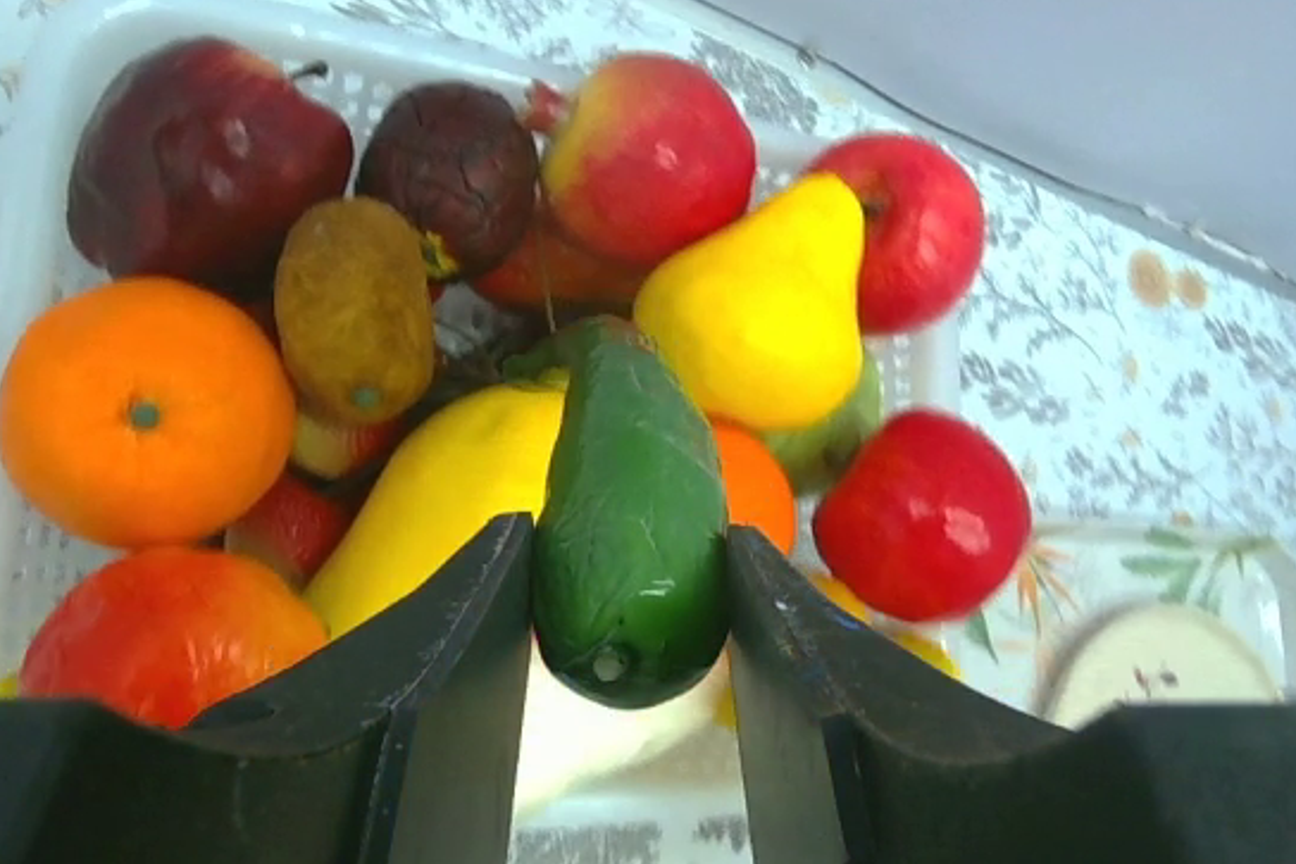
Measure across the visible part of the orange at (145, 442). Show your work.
Physical span ≈ 7.2 cm
Endpoints: (145, 277), (145, 543)
Span in the image = 543 − 277 = 266 px
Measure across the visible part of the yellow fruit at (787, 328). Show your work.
Physical span ≈ 6.7 cm
Endpoints: (727, 228), (835, 408)
Span in the image = √((835 − 727)² + (408 − 228)²) = 210 px
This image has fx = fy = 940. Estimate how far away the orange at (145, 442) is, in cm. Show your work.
Depth = focal length × physical span ÷ span in the image = 940 × 7.2 ÷ 266 = 25.4 cm
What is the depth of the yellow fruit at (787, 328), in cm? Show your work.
Depth = focal length × physical span ÷ span in the image = 940 × 6.7 ÷ 210 = 30.0 cm
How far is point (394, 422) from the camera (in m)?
0.309
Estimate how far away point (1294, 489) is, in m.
0.637
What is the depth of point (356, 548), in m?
0.286
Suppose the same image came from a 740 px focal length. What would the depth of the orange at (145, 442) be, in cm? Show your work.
Depth = focal length × physical span ÷ span in the image = 740 × 7.2 ÷ 266 = 20.0 cm
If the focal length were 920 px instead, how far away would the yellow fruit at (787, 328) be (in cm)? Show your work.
Depth = focal length × physical span ÷ span in the image = 920 × 6.7 ÷ 210 = 29.4 cm
